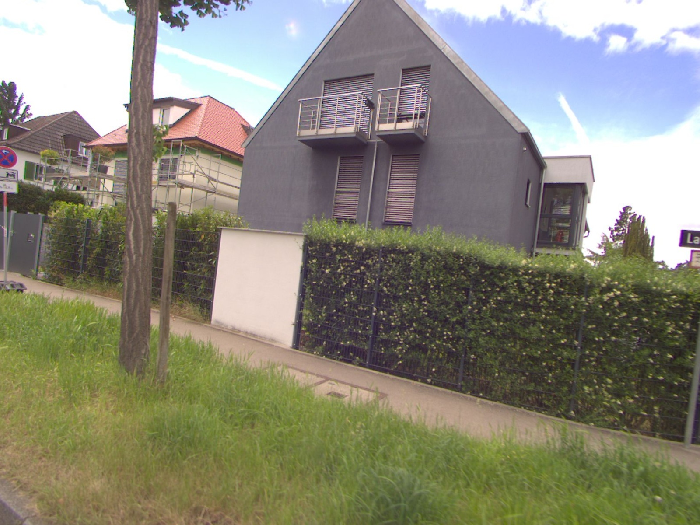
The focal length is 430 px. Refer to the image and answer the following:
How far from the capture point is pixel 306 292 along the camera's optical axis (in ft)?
22.3

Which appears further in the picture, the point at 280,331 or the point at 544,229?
the point at 544,229

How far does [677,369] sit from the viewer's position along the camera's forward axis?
5364mm

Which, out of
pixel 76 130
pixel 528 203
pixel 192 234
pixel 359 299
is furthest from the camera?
pixel 76 130

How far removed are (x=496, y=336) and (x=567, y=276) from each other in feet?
3.61

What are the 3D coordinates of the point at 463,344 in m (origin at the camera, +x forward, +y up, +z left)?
(5.59, -1.03, -1.48)

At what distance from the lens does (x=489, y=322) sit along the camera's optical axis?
5.52 m

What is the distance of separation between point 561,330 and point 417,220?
886 centimetres

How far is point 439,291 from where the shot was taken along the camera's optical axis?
5.77 metres

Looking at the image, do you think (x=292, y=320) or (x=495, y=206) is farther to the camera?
(x=495, y=206)

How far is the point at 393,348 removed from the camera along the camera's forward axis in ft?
19.7

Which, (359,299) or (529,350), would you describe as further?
(359,299)

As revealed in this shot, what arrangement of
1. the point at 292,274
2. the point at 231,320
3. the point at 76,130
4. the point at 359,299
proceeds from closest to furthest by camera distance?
the point at 359,299 < the point at 292,274 < the point at 231,320 < the point at 76,130

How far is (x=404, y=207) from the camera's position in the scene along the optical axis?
47.1ft

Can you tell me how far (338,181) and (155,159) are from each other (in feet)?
39.9

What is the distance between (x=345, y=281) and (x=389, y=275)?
2.31 ft

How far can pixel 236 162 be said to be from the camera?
26.4 m

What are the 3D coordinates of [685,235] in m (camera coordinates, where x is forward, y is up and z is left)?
(4.86, 0.29, -3.77)

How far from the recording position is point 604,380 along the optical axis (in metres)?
5.35

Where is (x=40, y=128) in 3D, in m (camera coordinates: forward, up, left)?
(34.03, 10.09, 24.26)

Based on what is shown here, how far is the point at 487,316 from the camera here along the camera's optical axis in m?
5.51

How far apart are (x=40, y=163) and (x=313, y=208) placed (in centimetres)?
2823

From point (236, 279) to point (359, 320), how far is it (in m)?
2.37
